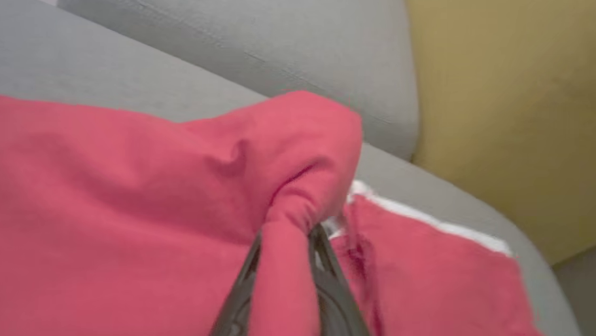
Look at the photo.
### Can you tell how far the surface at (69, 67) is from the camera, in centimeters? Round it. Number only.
24

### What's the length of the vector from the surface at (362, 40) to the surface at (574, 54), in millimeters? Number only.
314

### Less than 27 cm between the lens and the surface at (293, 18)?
no

